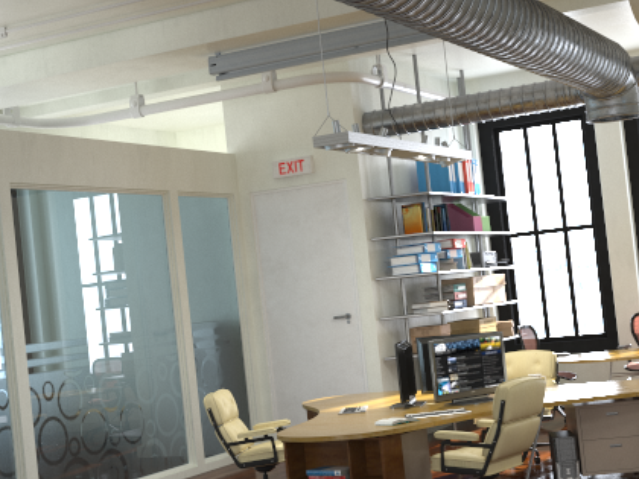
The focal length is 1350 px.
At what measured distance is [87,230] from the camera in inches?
510

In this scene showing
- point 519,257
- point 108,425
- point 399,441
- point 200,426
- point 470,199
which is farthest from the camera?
point 519,257

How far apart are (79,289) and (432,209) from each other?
15.9 ft

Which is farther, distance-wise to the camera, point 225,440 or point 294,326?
point 294,326

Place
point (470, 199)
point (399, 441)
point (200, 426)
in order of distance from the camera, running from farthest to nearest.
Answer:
point (470, 199)
point (200, 426)
point (399, 441)

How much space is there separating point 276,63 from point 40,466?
168 inches

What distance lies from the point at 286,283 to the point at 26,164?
4334 mm

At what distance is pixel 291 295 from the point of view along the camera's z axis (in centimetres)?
1553

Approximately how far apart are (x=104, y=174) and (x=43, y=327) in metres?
1.84

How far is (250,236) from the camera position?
15.7 m

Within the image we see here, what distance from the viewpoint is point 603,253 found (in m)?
17.9

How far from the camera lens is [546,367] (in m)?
13.0

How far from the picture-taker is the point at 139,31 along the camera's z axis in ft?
41.2

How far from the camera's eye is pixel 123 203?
13622mm

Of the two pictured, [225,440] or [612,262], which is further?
[612,262]

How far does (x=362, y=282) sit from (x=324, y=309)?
0.58 m

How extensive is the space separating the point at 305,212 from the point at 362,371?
1.93 meters

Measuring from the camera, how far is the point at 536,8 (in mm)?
9924

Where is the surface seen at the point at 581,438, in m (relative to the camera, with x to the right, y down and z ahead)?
(2.11, 1.62, 11.16)

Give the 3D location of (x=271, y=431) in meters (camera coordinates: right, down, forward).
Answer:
(-0.41, 1.60, 11.25)

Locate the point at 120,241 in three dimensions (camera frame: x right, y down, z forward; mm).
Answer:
(-2009, 17, 13484)

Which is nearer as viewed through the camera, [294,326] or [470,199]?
[294,326]

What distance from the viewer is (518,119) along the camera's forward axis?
18.4 meters
